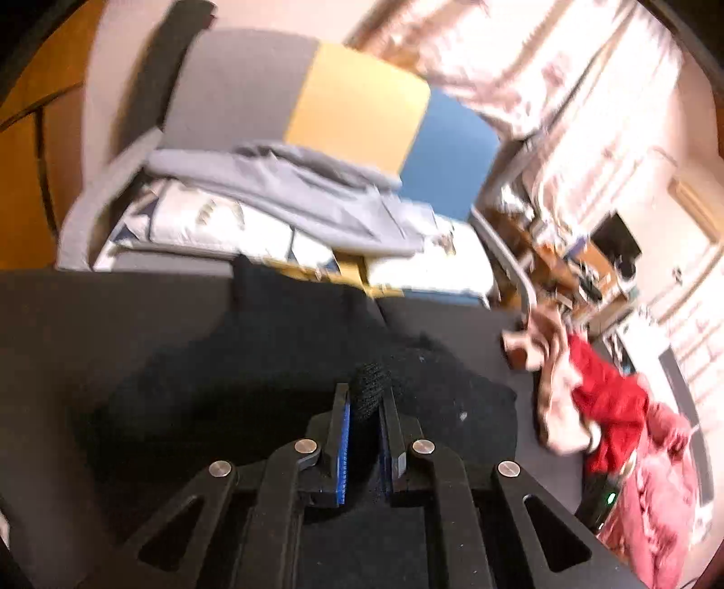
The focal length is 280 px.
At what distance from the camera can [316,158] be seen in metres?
0.646

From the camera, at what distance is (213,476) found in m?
0.060

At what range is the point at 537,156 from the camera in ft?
3.123

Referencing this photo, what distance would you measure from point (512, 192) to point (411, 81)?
0.793 metres

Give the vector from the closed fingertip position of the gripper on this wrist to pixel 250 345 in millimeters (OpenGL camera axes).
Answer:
(-113, 5, -142)

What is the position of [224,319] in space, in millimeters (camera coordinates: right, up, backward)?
(-151, -2, -283)

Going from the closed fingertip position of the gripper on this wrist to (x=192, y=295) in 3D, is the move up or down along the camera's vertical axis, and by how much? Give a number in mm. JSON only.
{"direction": "up", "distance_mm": 61}

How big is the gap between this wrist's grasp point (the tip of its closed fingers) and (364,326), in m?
0.220

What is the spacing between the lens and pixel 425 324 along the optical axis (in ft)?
1.413

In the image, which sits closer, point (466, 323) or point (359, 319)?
point (359, 319)

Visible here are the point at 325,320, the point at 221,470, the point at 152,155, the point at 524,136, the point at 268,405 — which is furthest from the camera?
the point at 524,136

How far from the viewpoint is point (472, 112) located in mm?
732

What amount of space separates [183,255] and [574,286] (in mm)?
1755

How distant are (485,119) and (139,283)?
1.202 metres

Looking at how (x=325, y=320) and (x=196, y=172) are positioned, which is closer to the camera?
(x=325, y=320)

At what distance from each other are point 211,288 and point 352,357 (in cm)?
19.3

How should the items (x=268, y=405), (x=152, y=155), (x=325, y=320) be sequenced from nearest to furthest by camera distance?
(x=268, y=405)
(x=325, y=320)
(x=152, y=155)

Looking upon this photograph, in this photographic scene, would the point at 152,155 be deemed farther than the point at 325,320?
Yes

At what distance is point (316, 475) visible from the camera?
68mm

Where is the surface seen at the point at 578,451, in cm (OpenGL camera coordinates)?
(46.8, -28.8, -40.6)

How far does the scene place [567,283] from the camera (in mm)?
1204

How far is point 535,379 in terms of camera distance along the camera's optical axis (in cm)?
47.7

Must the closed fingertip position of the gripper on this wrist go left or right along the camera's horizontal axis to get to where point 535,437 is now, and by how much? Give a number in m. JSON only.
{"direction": "right", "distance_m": 0.303}

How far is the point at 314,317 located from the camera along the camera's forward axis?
33.0 cm

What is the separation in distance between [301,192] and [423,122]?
0.490m

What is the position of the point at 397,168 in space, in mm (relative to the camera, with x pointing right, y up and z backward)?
(121, 483, -807)

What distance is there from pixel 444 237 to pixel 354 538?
82.8 centimetres
